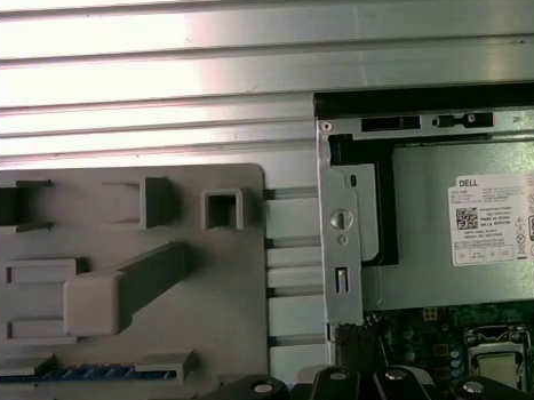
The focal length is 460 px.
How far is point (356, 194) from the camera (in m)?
0.20
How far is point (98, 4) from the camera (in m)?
0.37
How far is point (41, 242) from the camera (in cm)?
35.9
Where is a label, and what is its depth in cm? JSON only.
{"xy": [511, 217], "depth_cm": 21.4}
